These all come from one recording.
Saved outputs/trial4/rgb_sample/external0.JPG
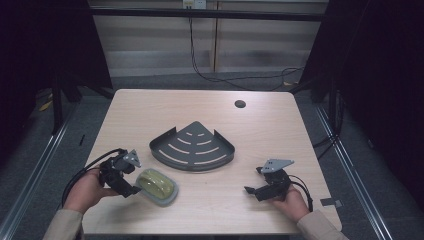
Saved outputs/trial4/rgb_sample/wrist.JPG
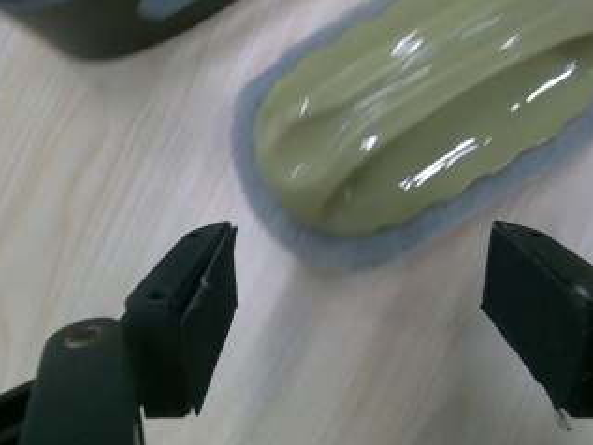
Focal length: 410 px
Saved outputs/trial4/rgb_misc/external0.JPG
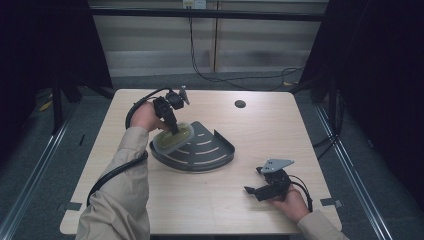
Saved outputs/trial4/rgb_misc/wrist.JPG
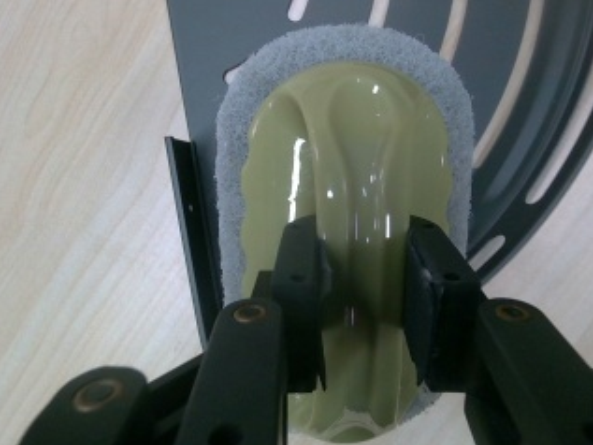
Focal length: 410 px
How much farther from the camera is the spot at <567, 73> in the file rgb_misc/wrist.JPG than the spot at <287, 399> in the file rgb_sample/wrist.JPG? 1.9 inches
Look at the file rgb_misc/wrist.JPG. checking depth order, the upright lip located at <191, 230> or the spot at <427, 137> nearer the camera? the spot at <427, 137>
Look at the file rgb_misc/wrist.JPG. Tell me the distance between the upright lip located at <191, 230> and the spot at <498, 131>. approximately 6.6 inches
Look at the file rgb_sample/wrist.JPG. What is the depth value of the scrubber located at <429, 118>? approximately 4.7 inches
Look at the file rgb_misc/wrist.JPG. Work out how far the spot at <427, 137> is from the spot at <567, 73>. approximately 6.3 inches
